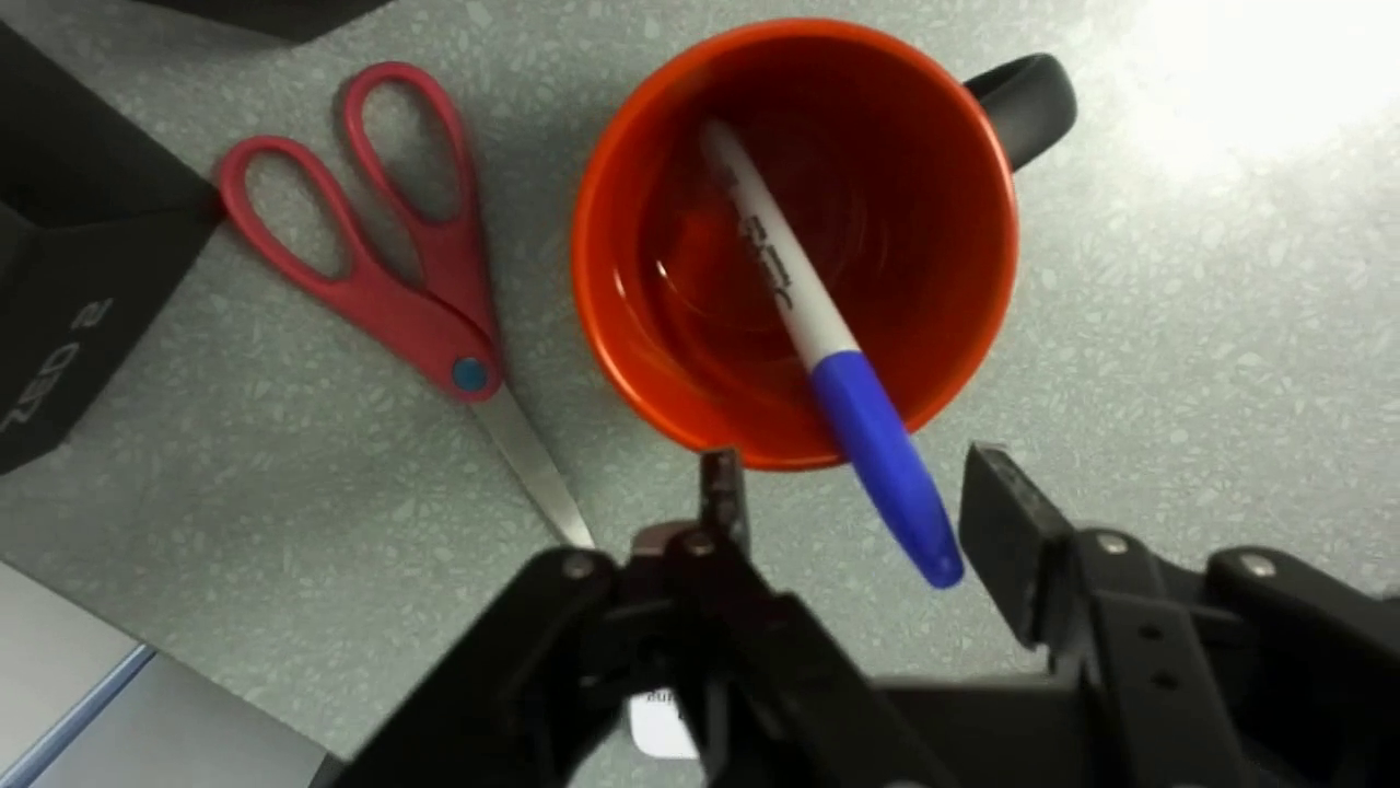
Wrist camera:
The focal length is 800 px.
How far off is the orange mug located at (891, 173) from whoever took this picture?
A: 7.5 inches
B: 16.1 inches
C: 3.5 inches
A: 7.5 inches
